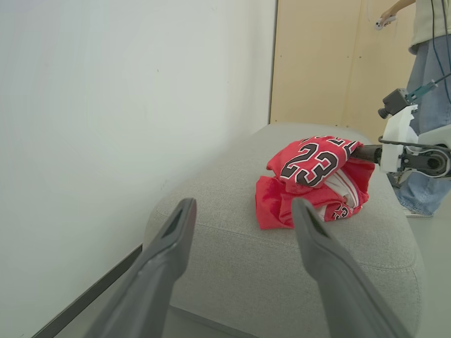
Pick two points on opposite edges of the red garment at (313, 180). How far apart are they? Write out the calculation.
Physical size: about 22.2 cm
Edges: (255, 191), (373, 169)
Apparent size = sqrt((373 - 255)^2 + (191 - 169)^2) = 120 px
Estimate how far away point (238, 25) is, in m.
1.207
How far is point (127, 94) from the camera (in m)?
0.681
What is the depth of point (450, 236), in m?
1.018
